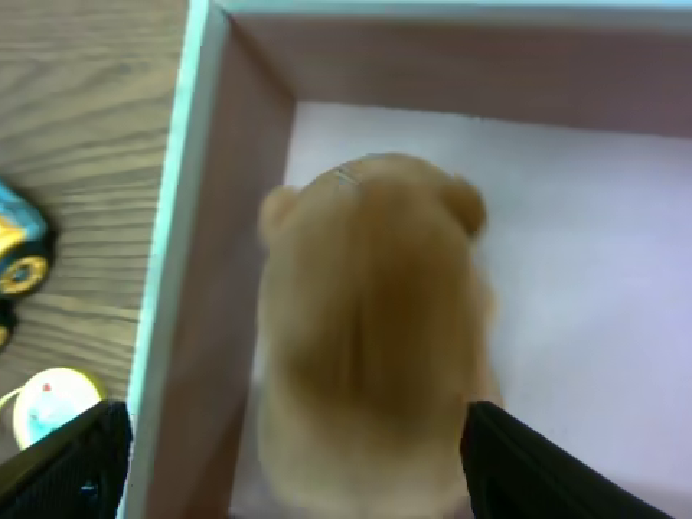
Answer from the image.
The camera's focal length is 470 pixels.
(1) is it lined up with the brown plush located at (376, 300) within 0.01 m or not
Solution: no
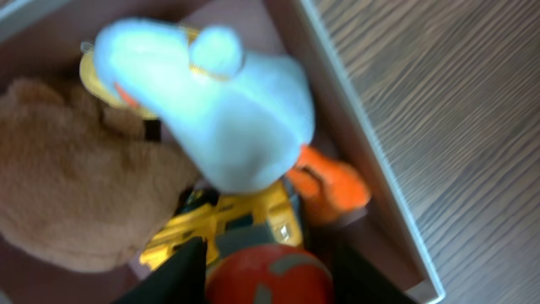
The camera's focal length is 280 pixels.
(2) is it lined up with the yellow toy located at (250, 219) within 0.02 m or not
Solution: no
